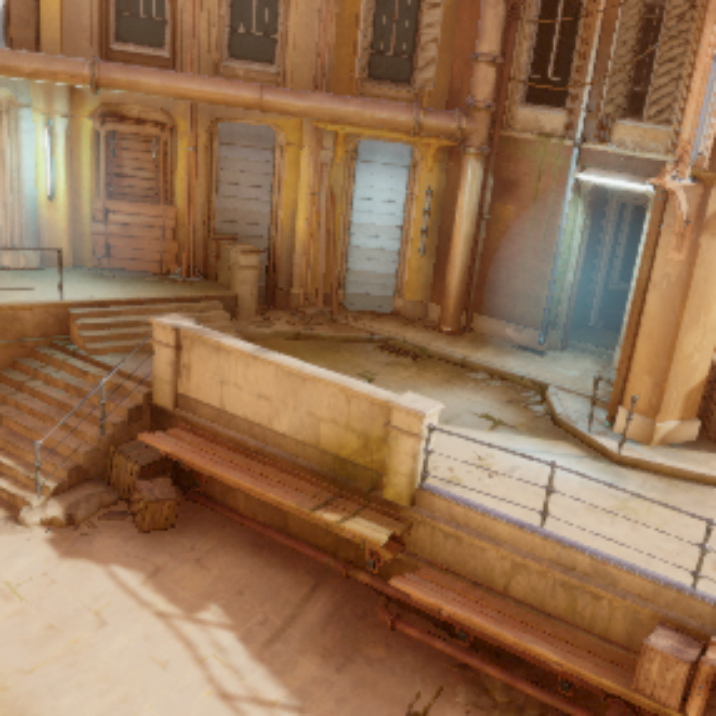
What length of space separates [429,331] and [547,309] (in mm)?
2716

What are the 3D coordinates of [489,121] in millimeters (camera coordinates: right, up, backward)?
(2863, 4956, -16829)

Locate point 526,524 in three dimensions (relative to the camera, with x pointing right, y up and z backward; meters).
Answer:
(2.29, -2.22, -10.38)

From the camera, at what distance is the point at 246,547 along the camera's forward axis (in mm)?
12754

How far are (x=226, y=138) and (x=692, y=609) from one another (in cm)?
1341

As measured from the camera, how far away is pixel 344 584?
1206 cm

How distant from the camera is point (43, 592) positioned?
11631 mm

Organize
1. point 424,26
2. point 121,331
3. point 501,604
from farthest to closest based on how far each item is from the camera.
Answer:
point 424,26, point 121,331, point 501,604

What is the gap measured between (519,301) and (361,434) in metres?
7.41

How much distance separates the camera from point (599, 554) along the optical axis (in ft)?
32.1

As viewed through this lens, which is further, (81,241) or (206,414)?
(81,241)

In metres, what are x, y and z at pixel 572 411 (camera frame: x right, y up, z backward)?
(3.97, -1.00, -14.22)

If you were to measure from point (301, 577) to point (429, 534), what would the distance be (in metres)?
2.30

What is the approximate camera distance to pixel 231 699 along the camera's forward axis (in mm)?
10492

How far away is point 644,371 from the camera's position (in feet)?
42.5

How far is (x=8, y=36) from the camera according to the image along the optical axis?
53.7ft

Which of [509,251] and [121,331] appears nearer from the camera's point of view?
[121,331]

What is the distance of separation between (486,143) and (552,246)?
258 cm

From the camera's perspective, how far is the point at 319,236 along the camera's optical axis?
18.0 metres

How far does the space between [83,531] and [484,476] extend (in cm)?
619

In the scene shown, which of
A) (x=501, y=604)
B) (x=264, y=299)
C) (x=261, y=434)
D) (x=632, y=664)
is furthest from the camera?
(x=264, y=299)

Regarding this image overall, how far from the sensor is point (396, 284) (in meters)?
19.1

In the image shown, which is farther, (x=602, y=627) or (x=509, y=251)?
(x=509, y=251)
